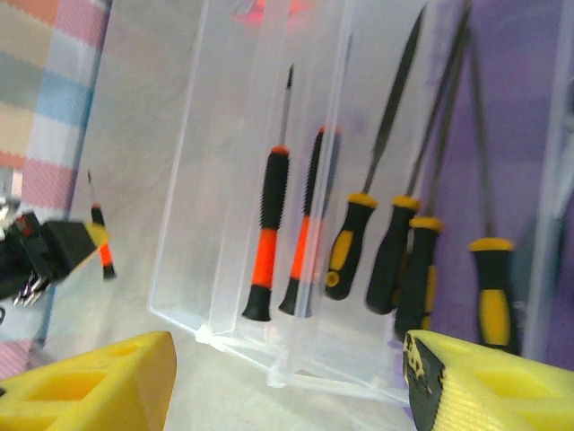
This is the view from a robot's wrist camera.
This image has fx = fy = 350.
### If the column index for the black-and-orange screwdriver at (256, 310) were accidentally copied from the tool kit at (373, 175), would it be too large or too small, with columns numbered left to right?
too large

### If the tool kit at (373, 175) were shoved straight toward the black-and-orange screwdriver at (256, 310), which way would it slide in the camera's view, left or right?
left

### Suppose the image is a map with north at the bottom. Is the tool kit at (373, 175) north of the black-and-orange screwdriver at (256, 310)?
no

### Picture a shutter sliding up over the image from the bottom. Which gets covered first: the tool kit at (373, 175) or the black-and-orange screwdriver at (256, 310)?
the black-and-orange screwdriver

